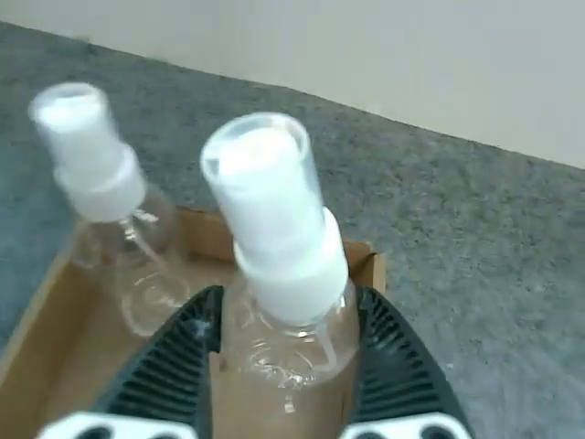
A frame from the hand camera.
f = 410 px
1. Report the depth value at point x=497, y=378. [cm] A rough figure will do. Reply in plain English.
The camera is separated from point x=497, y=378 by 23 cm.
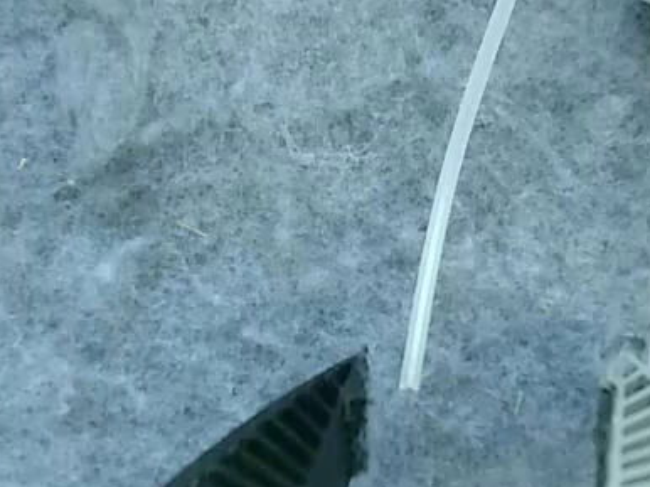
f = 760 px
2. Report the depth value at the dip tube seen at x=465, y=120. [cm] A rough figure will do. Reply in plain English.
The camera is separated from the dip tube seen at x=465, y=120 by 16 cm.
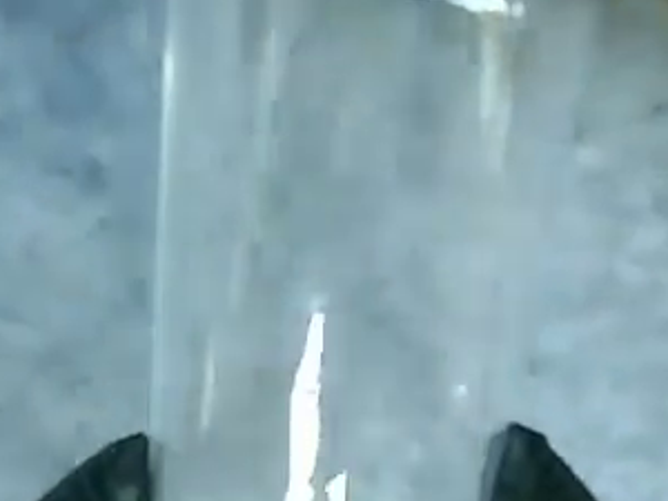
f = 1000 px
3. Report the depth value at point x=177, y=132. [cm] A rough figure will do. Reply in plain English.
The camera is separated from point x=177, y=132 by 15 cm.
